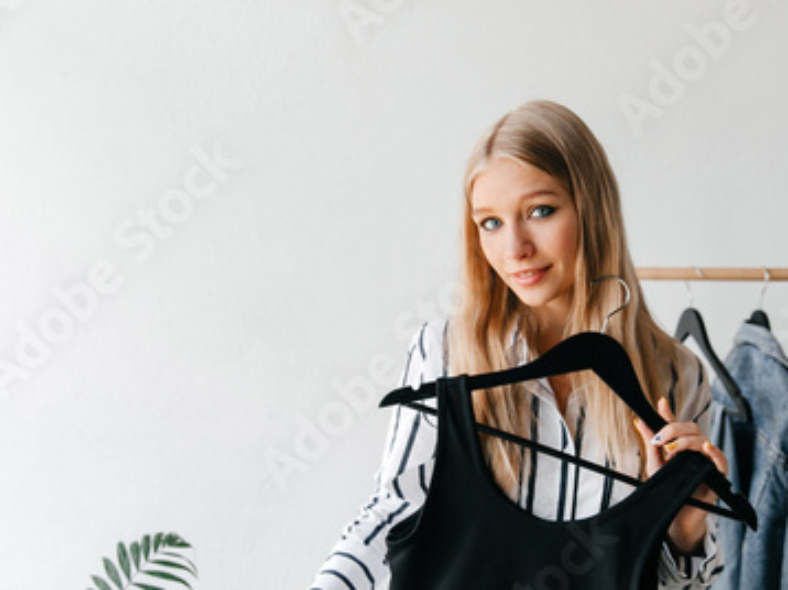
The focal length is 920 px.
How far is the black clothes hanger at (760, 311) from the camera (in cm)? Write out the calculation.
Opposite edges: (767, 268), (765, 329)
True span ≈ 10.0 cm
Span in pixels = √((767 − 765)² + (329 − 268)²) = 61 px
Depth = focal length × true span ÷ span in pixels = 920 × 10.0 ÷ 61 = 150.8 cm
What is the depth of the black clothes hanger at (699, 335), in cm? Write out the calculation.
Opposite edges: (684, 310), (745, 423)
True span ≈ 20.1 cm
Span in pixels = √((745 − 684)² + (423 − 310)²) = 128 px
Depth = focal length × true span ÷ span in pixels = 920 × 20.1 ÷ 128 = 144.5 cm
